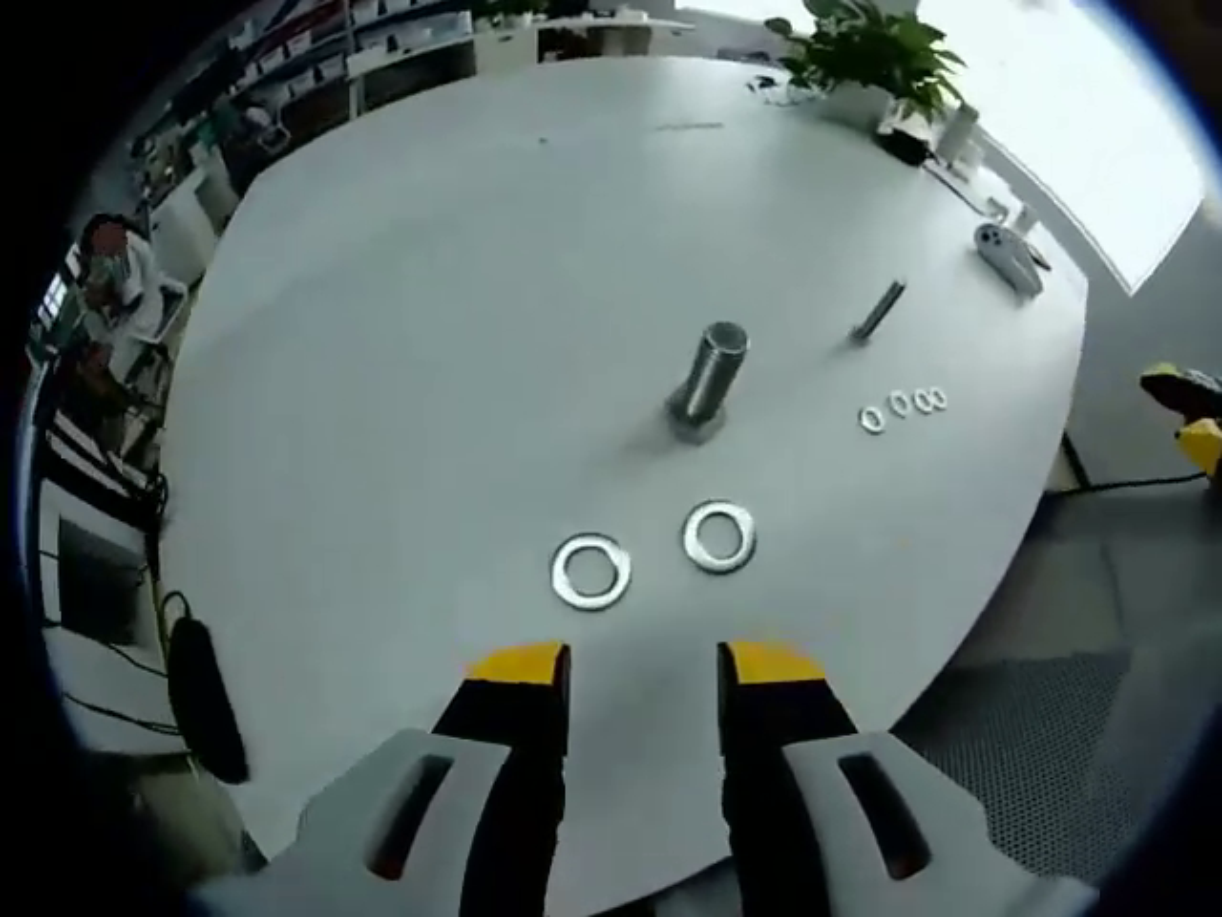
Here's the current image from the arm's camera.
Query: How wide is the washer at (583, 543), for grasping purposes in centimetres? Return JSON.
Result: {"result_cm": 3.6}
